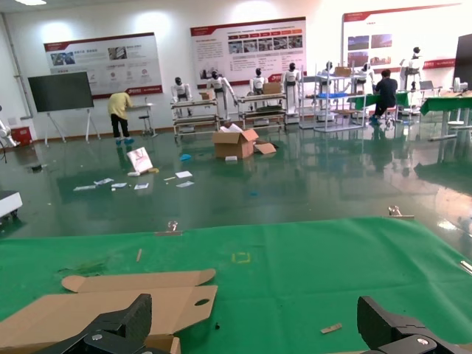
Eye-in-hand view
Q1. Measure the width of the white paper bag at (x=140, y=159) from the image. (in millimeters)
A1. 270 mm

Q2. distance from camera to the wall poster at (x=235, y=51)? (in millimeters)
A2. 6250 mm

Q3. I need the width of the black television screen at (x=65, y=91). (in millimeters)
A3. 702 mm

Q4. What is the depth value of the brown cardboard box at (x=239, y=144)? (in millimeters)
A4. 4489 mm

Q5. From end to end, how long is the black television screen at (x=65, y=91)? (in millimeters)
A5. 1202 mm

